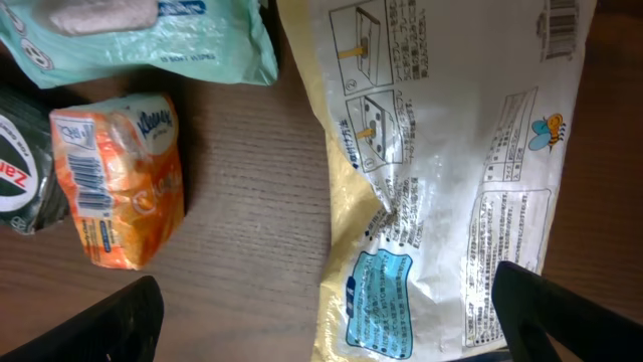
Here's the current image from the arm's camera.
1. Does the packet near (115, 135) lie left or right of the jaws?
Left.
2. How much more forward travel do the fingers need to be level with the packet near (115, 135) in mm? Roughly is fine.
About 45mm.
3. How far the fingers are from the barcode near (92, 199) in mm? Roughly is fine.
About 102mm.
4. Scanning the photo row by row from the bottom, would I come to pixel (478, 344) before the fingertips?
Yes.
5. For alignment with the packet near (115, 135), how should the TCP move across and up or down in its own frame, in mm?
Left 77mm, up 36mm.
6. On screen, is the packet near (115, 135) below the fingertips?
No.
